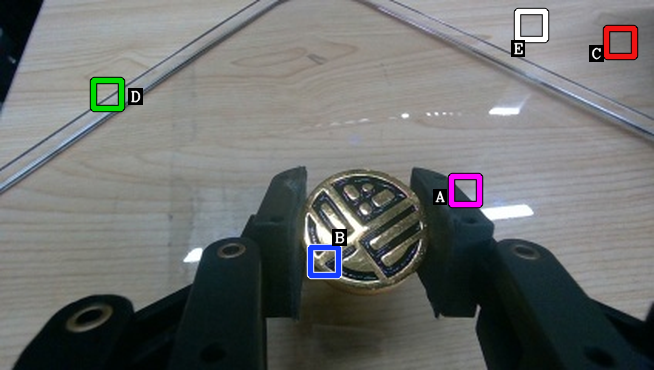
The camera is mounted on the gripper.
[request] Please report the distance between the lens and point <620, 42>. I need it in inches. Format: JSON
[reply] {"result_in": 6.9}
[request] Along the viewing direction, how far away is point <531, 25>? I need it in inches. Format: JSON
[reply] {"result_in": 7.2}
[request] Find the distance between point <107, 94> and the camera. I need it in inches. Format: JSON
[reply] {"result_in": 6.1}
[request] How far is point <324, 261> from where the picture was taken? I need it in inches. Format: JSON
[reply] {"result_in": 2.9}
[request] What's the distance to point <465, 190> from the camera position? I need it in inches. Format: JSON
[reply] {"result_in": 5.2}
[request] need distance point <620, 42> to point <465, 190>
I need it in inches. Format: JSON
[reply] {"result_in": 5.3}
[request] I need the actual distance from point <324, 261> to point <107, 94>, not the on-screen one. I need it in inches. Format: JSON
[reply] {"result_in": 5.6}
